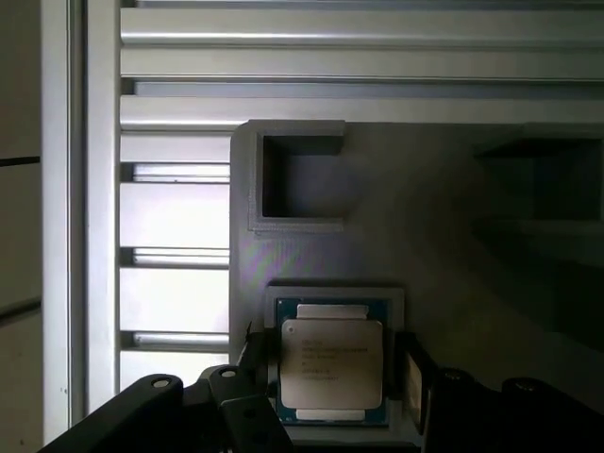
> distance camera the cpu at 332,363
About 152 millimeters
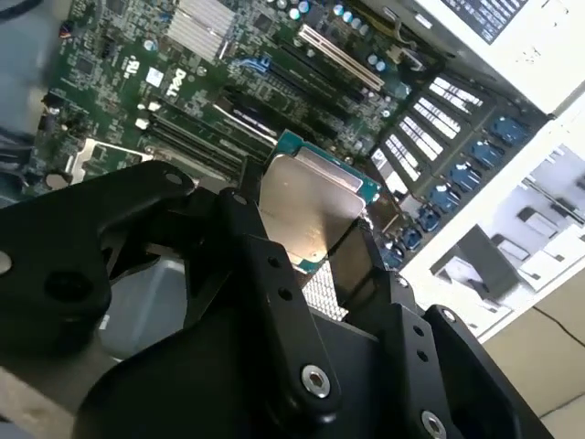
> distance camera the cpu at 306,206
About 147 millimeters
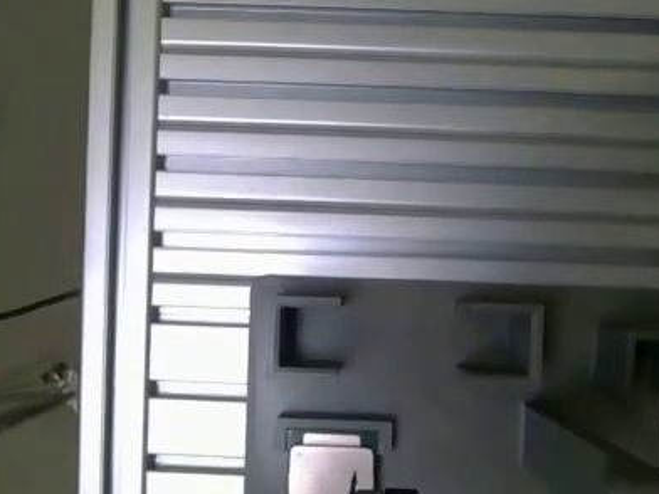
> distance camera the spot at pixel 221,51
About 360 millimeters
